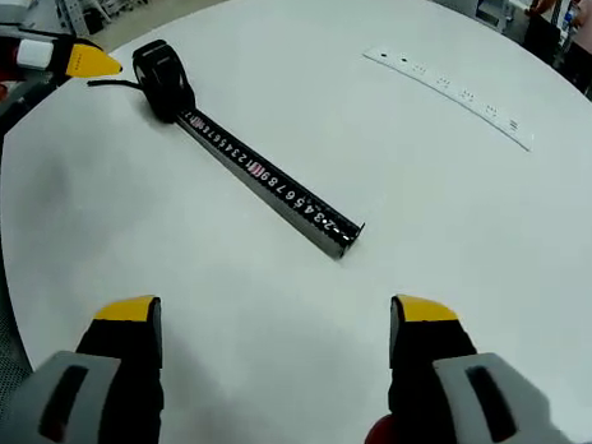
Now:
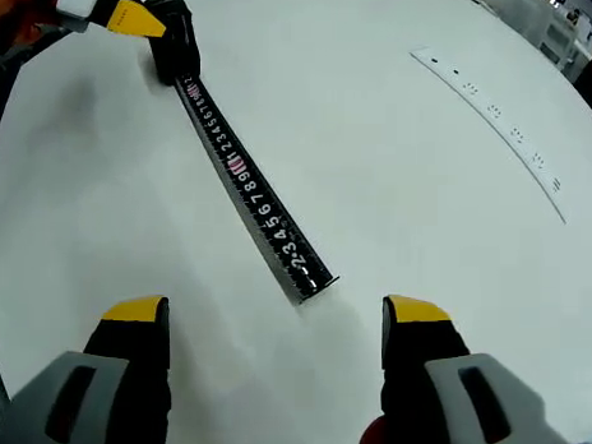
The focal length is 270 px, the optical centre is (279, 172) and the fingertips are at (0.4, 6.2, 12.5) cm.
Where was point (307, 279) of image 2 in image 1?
[341, 235]
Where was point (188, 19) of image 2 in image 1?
[178, 64]
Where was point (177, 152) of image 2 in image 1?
[200, 173]
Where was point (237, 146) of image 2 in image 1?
[252, 154]
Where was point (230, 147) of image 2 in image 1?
[246, 157]
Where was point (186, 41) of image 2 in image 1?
[181, 83]
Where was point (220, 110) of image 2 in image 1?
[226, 131]
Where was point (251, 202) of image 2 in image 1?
[278, 192]
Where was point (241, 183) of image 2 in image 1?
[265, 181]
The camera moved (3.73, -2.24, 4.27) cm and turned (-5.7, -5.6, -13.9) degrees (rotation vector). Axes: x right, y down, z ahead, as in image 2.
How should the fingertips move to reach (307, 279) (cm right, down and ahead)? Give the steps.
Same point in image 1: (341, 235)
Lens distortion: small
Corrected for the turn = (341, 235) rotated by (5.7, 5.6, 13.9) degrees = (354, 225)
Shift in y = 225 - 279 = -54 px
Pixels from centre = 225 - 172 = 53 px
Depth = (focal length · move down - pixels from centre · move ahead) / shift = (270 · (-2.24) - 53 · 4.27) / (-54) = (-604.8 - 226.31) / (-54) = -831.11 / (-54) = 15.4 cm
Right of the camera ≈ 1.7 cm
Down from the camera ≈ 6.5 cm
Offset = (right, down, depth) - fingertips = (1.7, 6.5, 15.4) - (0.4, 6.2, 12.5) = (1.3, 0.3, 2.9) cm
Would closing now pinch that exact spot? no
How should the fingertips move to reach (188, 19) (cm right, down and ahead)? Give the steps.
Same point in image 1: (178, 64)
Lens distortion: too large to triangulate
Depth by eye ≈ 21.7 cm
Right of the camera ≈ -8.7 cm
Down from the camera ≈ -14.5 cm
Offset = (right, down, depth) - fingertips = (-8.7, -14.5, 21.7) - (0.4, 6.2, 12.5) = (-9.1, -20.7, 9.2) cm
Would closing now pinch that exact spot? no
